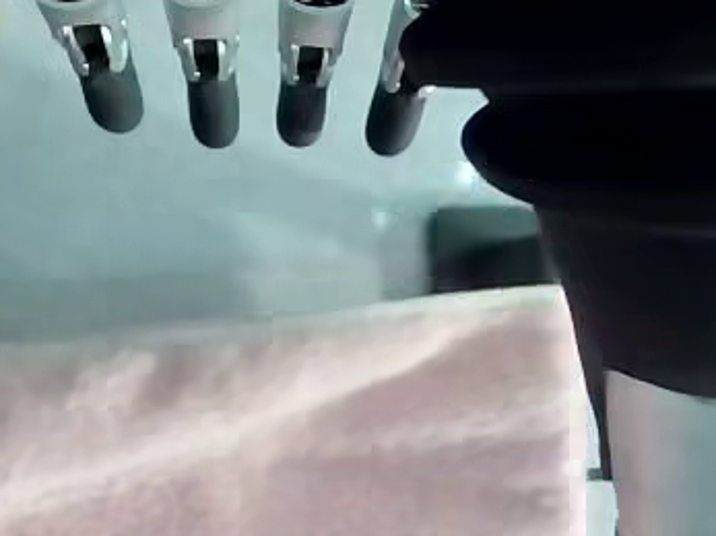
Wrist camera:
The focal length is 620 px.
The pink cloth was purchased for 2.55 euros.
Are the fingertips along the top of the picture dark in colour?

Yes, they are dark.

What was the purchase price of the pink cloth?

2.55 euros

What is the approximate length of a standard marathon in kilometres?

About 42.2 kilometres

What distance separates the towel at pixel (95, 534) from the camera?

0.196 meters

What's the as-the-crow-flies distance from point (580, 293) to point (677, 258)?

0.012 meters

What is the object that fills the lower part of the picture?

It is a pale pink cloth that resembles a towel.

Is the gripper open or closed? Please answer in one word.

Open

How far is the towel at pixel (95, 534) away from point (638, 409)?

0.183 meters

